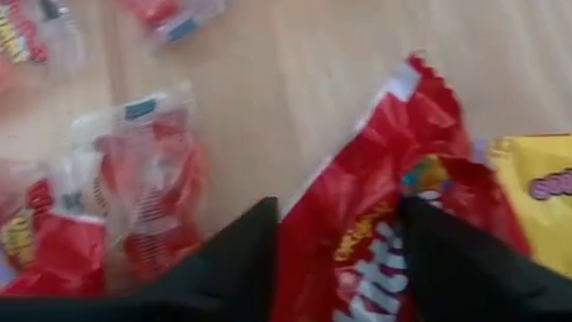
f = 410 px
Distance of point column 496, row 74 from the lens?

9.1 cm

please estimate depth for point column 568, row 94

8.7 cm

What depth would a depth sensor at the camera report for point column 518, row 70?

9.0 cm

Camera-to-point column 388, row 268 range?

9.4 cm

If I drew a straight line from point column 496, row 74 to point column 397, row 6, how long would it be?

2.8 cm

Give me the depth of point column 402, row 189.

9.4 cm

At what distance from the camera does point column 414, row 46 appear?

9.6 cm

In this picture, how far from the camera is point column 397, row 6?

9.7 cm

